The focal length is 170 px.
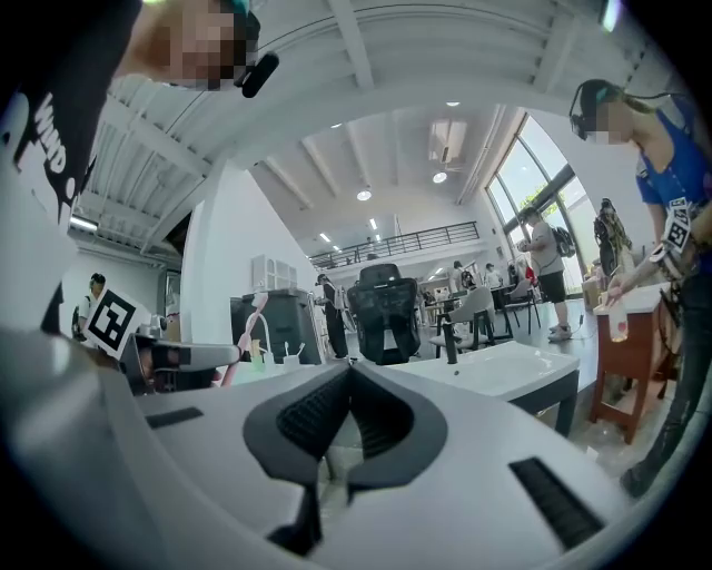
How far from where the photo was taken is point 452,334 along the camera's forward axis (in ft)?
2.13

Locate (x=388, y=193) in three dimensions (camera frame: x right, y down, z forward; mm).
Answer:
(1404, -3750, 6525)

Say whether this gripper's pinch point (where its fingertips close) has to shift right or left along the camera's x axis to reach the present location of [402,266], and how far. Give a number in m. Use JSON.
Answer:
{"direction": "right", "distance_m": 1.805}

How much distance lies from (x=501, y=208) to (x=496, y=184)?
2.787ft

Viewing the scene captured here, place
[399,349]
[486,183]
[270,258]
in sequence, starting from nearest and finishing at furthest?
[399,349] < [270,258] < [486,183]

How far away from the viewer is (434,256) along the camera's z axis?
6.03 m

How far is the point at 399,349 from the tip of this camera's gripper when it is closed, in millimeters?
1270

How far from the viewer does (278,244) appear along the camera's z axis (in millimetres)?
3413

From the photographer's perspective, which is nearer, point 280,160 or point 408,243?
point 280,160

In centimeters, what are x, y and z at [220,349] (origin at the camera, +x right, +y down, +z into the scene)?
(-16.8, 8.4, 16.8)

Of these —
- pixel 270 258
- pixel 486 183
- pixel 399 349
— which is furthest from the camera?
pixel 486 183

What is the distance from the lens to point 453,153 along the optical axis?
424.4cm

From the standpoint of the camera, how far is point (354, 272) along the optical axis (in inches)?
255.04

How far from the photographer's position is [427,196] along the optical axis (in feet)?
20.98

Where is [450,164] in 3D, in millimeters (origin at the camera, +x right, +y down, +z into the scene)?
(3325, -4148, 4729)

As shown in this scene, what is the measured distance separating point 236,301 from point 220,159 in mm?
1495

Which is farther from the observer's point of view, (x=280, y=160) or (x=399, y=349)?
(x=280, y=160)

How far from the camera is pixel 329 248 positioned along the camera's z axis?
280.54 inches

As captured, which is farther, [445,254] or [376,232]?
[376,232]

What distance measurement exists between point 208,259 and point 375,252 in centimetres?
606.1

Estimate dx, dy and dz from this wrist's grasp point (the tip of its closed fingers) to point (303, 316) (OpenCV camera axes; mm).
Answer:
(-446, 248, 1292)

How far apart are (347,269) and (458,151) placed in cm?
581.2

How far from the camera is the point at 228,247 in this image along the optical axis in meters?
1.23

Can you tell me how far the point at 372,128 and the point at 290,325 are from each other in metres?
5.77

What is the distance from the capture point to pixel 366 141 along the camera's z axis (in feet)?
14.70

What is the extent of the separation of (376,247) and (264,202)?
4542 mm

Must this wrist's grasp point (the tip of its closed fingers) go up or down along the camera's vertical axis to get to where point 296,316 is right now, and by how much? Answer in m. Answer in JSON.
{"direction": "down", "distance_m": 0.233}
